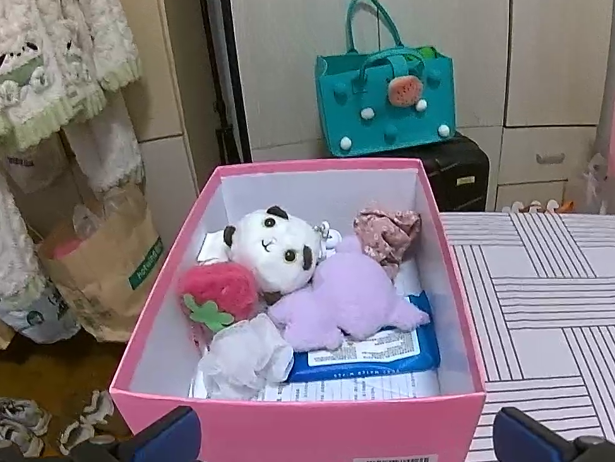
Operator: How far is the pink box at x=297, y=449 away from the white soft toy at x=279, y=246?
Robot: about 6.5 in
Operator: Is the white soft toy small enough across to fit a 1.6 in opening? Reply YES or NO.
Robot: NO
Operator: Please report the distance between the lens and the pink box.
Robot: about 9.9 in
